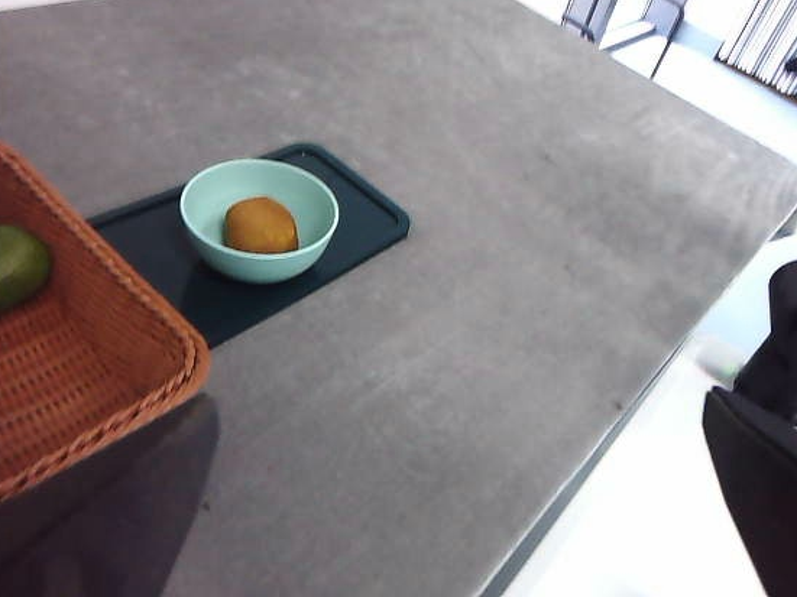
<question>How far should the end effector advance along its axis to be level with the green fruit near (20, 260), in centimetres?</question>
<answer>29.9 cm more.</answer>
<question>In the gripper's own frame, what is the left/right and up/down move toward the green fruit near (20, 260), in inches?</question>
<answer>It's 11.5 in to the left and 3.4 in down in the gripper's frame.</answer>
